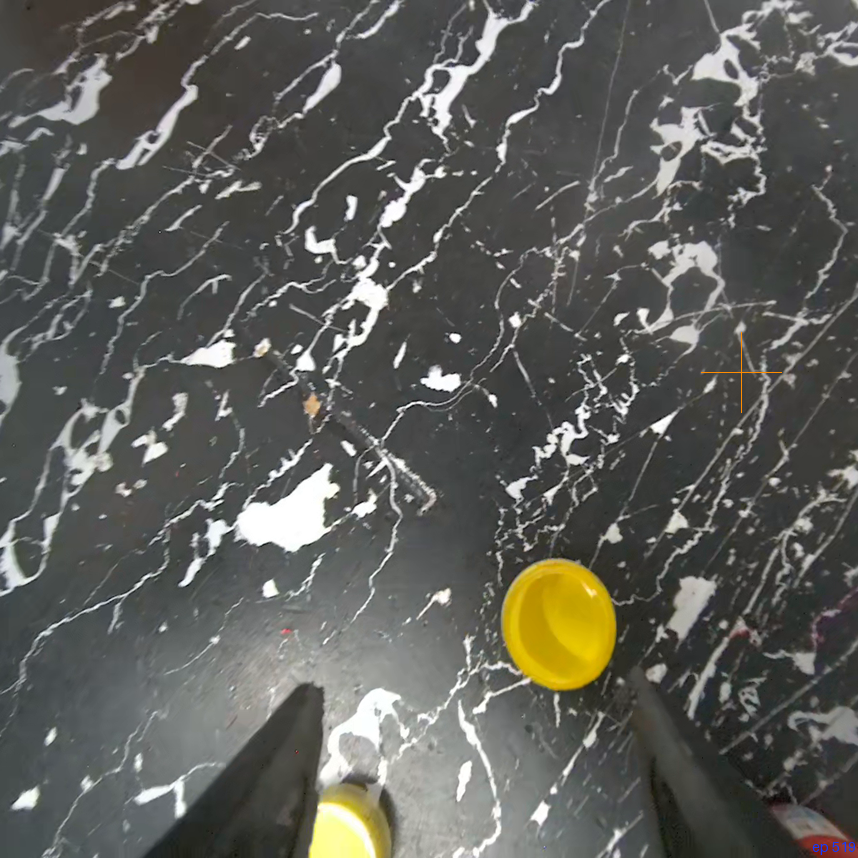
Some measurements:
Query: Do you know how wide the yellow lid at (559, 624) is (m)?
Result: 0.031 metres
